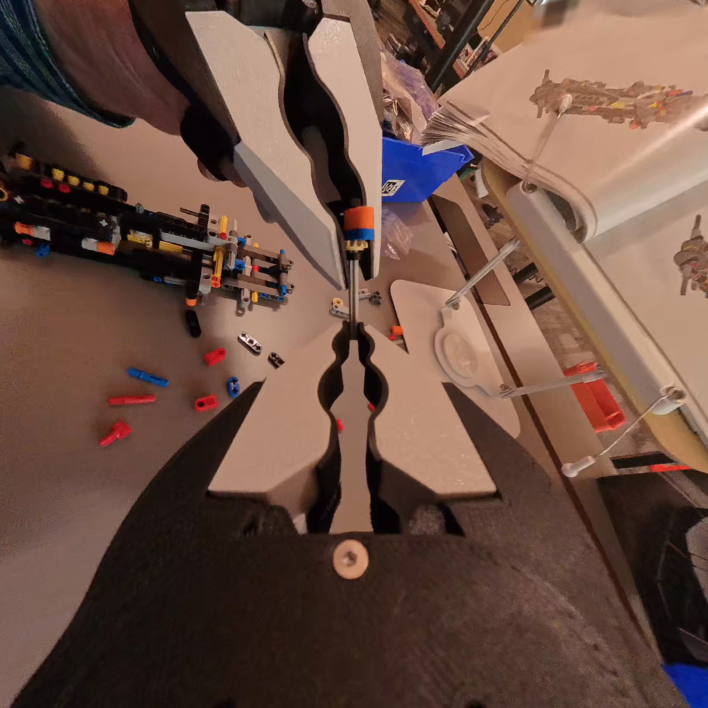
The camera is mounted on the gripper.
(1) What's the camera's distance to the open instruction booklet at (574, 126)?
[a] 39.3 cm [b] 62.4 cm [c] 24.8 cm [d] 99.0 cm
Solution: c
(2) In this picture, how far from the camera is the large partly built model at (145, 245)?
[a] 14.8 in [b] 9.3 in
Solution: b
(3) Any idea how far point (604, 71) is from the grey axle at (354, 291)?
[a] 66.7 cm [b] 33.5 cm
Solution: b
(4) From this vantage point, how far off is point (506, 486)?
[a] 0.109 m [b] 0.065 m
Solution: b
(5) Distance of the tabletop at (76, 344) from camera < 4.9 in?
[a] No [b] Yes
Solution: a
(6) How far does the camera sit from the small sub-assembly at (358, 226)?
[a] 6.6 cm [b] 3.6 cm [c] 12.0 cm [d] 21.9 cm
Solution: c
